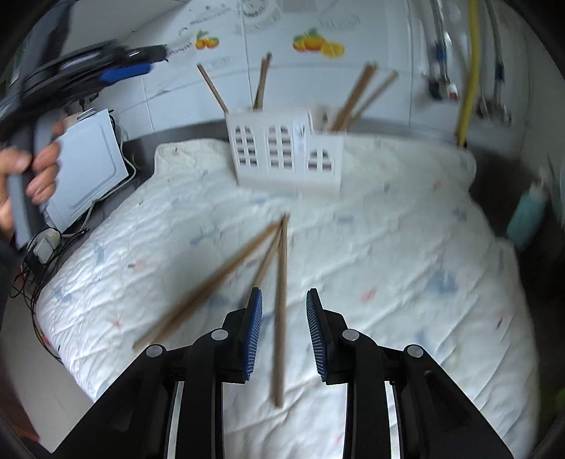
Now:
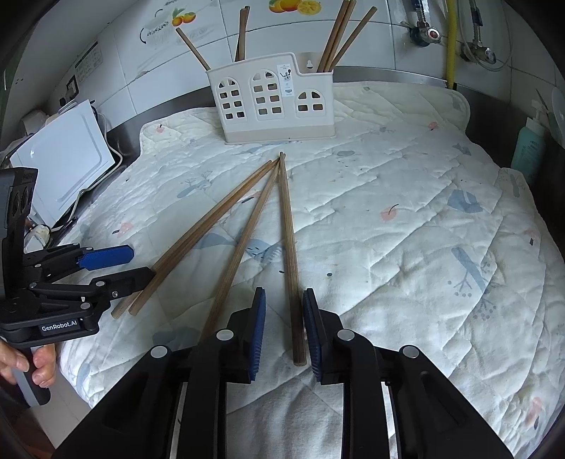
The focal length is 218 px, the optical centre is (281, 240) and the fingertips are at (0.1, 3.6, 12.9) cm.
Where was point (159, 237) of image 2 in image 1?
[172, 284]
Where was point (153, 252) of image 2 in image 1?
[167, 299]
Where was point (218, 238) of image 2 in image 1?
[224, 299]
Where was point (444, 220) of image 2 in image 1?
[416, 305]
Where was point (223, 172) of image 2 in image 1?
[232, 224]
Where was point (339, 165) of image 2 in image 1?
[336, 236]
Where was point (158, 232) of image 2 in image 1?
[171, 278]
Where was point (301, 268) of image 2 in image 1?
[287, 340]
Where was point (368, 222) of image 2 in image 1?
[349, 303]
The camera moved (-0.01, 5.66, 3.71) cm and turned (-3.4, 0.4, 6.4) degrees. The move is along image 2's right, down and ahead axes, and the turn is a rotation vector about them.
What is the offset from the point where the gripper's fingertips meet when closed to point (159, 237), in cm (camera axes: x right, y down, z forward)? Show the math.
Match in image 1: (172, 284)
Lens distortion: too large to triangulate
Depth by eye ≈ 19.7 cm
Right of the camera ≈ -12.5 cm
Down from the camera ≈ -0.3 cm
From the fingertips = (right, down, depth) - fingertips = (-12.5, -0.3, 19.7) - (0.1, 3.6, 12.9) = (-12.6, -3.9, 6.8) cm
Between the fingers? no
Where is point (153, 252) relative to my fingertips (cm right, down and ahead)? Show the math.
Match in image 1: (167, 299)
Lens distortion: too large to triangulate
Depth by eye ≈ 18.3 cm
Right of the camera ≈ -12.3 cm
Down from the camera ≈ 1.2 cm
From the fingertips = (right, down, depth) - fingertips = (-12.3, 1.2, 18.3) - (0.1, 3.6, 12.9) = (-12.4, -2.4, 5.4) cm
Between the fingers? no
